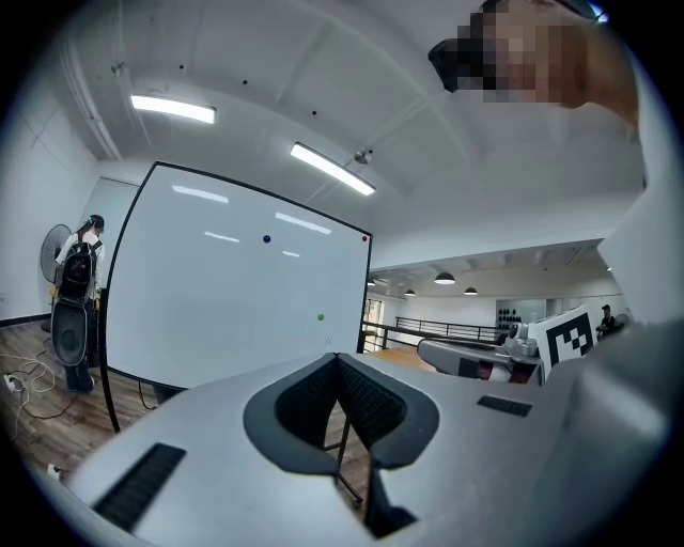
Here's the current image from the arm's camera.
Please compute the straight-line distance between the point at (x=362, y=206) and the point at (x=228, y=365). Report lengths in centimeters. Estimated: 351.6 centimeters.
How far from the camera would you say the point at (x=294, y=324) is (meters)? Somewhere near 0.652 meters.
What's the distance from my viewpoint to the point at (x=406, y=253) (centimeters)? Estimated at 307.8 centimeters.
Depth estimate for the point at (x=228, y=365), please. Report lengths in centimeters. Roughly 49.1 centimeters.
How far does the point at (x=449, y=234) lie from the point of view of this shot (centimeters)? It's about 246.6 centimeters away.
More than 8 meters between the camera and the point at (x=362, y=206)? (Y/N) N
